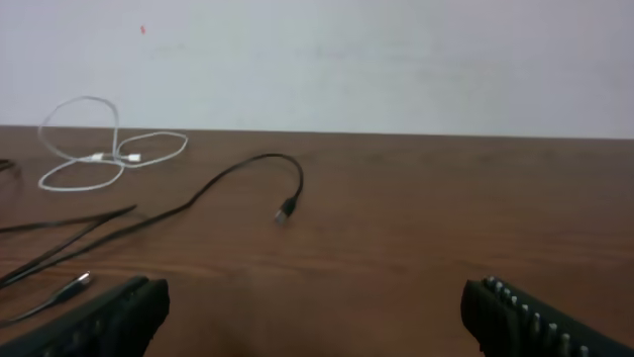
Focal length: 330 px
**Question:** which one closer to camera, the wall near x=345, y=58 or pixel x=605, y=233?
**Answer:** Pixel x=605, y=233

